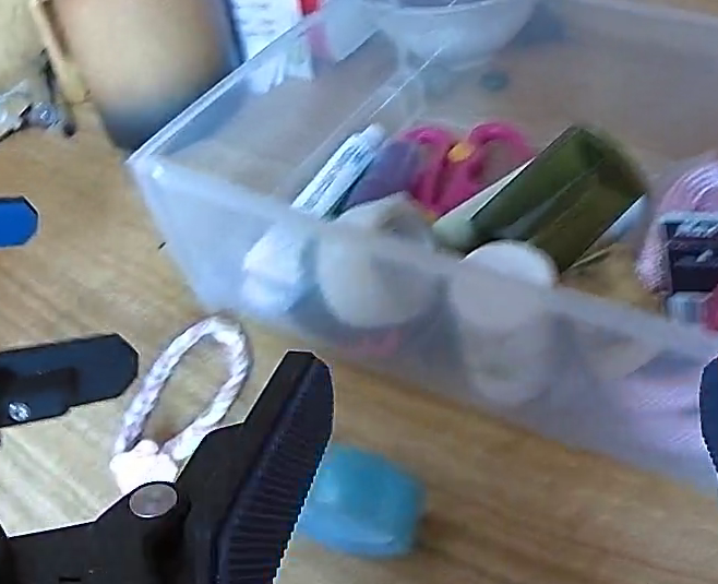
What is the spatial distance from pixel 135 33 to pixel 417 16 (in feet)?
0.457

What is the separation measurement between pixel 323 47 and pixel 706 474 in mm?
218

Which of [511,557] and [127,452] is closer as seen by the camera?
[511,557]

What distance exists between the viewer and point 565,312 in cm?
14.7

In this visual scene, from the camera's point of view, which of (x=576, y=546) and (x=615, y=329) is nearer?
(x=615, y=329)

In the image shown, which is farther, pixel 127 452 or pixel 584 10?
pixel 584 10

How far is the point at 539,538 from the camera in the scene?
0.184 meters

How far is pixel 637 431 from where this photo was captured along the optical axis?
173mm

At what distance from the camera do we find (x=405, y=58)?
32.5 centimetres

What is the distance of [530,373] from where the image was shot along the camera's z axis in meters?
0.178

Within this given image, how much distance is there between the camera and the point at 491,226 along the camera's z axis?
22.0cm

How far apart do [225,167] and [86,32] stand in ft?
0.425

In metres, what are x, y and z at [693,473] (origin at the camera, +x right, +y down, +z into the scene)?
(0.095, 0.057, 0.177)

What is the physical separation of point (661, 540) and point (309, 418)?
0.126m

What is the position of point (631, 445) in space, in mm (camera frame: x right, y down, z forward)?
(77, 47, 182)

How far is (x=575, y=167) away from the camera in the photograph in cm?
21.4

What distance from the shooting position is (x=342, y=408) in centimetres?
23.0
